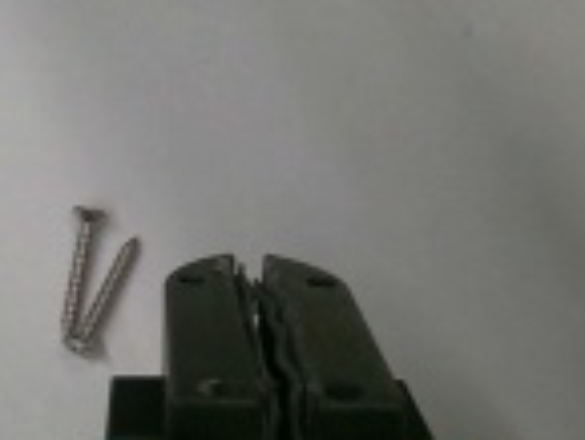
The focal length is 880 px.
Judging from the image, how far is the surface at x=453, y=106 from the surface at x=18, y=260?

~8.7 cm

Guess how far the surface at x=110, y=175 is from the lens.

~16.6 cm

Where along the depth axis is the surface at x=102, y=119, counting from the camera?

~17.1 cm

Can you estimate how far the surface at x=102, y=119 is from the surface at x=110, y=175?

~1.3 cm

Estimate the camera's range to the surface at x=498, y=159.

~16.9 cm

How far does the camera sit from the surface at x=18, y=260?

~15.9 cm

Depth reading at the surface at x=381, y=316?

~15.7 cm

